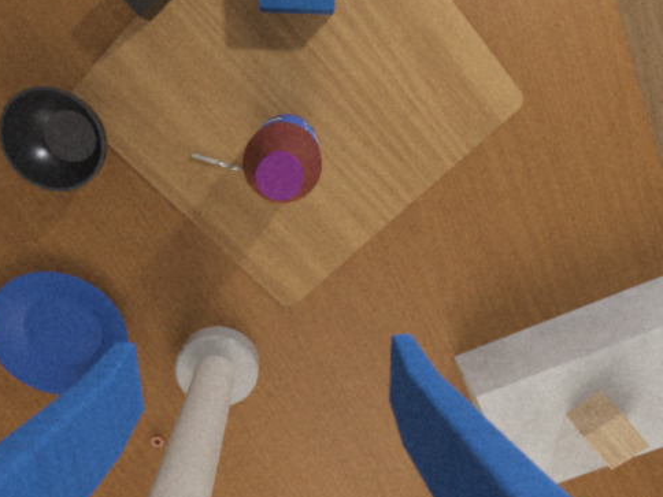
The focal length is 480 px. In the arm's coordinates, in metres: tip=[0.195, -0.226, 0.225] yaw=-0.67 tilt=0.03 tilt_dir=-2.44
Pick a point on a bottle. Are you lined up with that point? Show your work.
Bottle: at (280, 164)
Where the gripper would land: (288, 191)
Offset right in the image ≈ -0.005 m
Offset up in the image ≈ 0.018 m
Image right, in the arm's axes = (cos(yaw), sin(yaw)) = (cos(-0.67), sin(-0.67)) = (0.784, -0.621)
Image up, in the arm's axes = (-sin(yaw), cos(yaw)) = (0.621, 0.784)
Move = offset right · image right + offset up · image up = -0.005 · (0.784, -0.621) + 0.018 · (0.621, 0.784) = (0.007, 0.017) m
Goal = tip + move = (0.195, -0.226) + (0.007, 0.017) = (0.202, -0.209) m
Length of the move = √(0.007² + 0.017²) = 0.018 m
Lined up (within 0.02 m)? 0.018 < 0.02, so yes
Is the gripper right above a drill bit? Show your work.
Drill bit: at (215, 162)
Where the gripper would land: (288, 191)
Offset right in the image ≈ -0.075 m
Offset up in the image ≈ -0.005 m (measured in the arm's xy plane; from this camera angle, the point appears above the landing spot)
Image right, in the arm's axes = (cos(yaw), sin(yaw)) = (cos(-0.67), sin(-0.67)) = (0.784, -0.621)
Image up, in the arm's axes = (-sin(yaw), cos(yaw)) = (0.621, 0.784)
Move = offset right · image right + offset up · image up = -0.075 · (0.784, -0.621) + (-0.005) · (0.621, 0.784) = (-0.062, 0.043) m
Goal = tip + move = (0.195, -0.226) + (-0.062, 0.043) = (0.133, -0.183) m
Length of the move = √((-0.062)² + 0.043²) = 0.075 m
Lined up (within 0.02 m)? 0.075 ≥ 0.02, so no
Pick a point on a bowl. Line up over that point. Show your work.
Bowl: at (52, 138)
Where the gripper would land: (288, 191)
Offset right in the image ≈ -0.225 m
Offset up in the image ≈ 0.020 m
Image right, in the arm's axes = (cos(yaw), sin(yaw)) = (cos(-0.67), sin(-0.67)) = (0.784, -0.621)
Image up, in the arm's axes = (-sin(yaw), cos(yaw)) = (0.621, 0.784)
Move = offset right · image right + offset up · image up = -0.225 · (0.784, -0.621) + 0.020 · (0.621, 0.784) = (-0.164, 0.155) m
Goal = tip + move = (0.195, -0.226) + (-0.164, 0.155) = (0.031, -0.071) m
Length of the move = √((-0.164)² + 0.155²) = 0.226 m
Lined up to begin with (within 0.02 m)? 0.226 ≥ 0.02, so no
